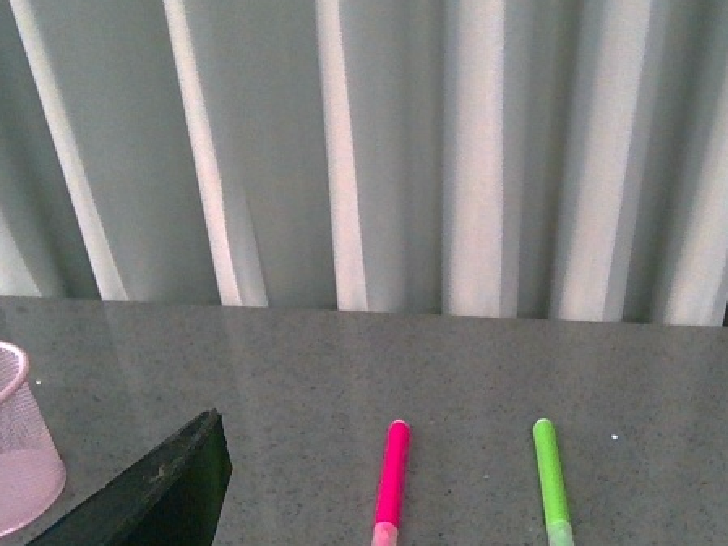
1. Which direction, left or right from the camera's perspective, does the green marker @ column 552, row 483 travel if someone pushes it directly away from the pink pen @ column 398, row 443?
right
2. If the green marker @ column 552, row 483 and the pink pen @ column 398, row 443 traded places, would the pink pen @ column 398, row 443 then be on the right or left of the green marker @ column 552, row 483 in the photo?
right
